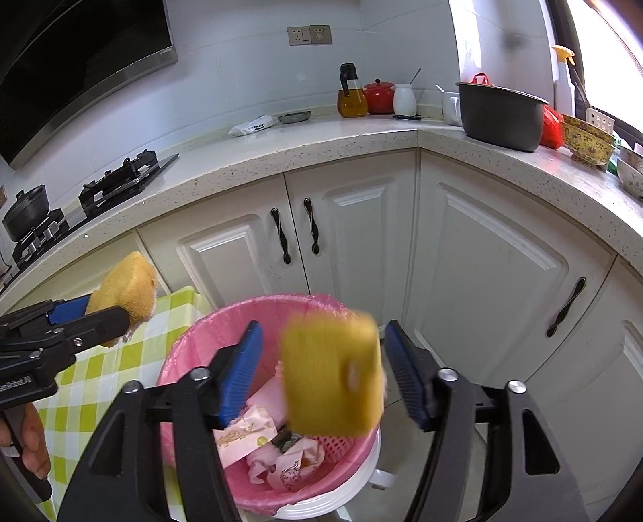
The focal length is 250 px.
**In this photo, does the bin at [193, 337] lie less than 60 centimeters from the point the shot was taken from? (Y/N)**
Y

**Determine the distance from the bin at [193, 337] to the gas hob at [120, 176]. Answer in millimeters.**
approx. 503 millimeters

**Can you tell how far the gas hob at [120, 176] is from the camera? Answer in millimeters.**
approx. 438 millimeters

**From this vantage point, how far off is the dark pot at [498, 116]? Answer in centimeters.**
approx. 26.7 centimeters

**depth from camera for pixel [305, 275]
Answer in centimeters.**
approx. 56.3 centimeters

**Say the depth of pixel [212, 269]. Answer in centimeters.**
approx. 46.6 centimeters

